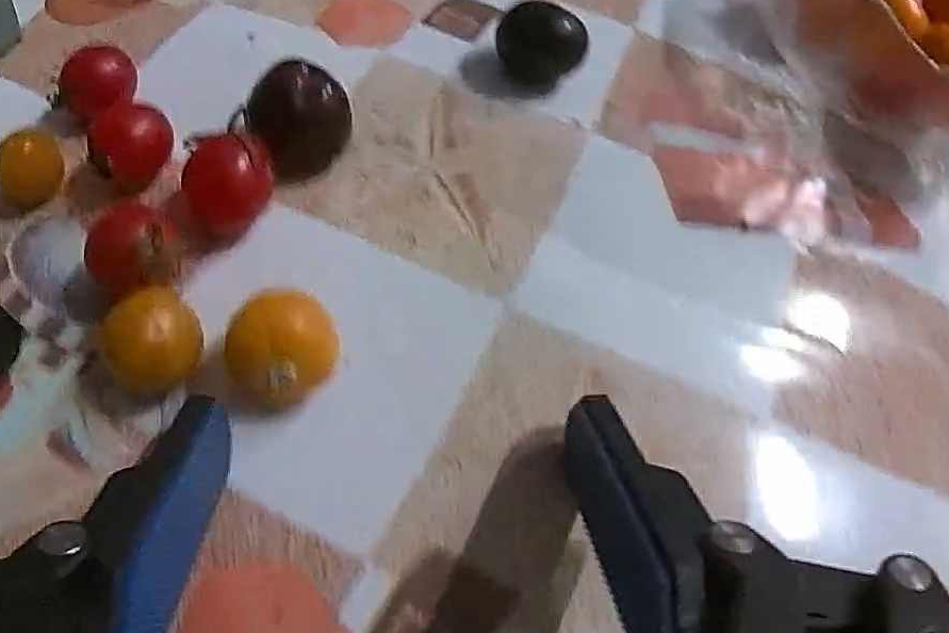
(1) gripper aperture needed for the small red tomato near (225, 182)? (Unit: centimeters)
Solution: 2.0 centimeters
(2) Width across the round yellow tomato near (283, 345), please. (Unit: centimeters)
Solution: 2.2 centimeters
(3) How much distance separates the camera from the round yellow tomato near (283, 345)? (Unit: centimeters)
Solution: 11.6 centimeters
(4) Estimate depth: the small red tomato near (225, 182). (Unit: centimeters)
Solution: 13.7 centimeters
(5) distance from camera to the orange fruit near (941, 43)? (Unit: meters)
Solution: 0.147 meters
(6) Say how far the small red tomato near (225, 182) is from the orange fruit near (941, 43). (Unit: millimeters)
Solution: 216 millimeters
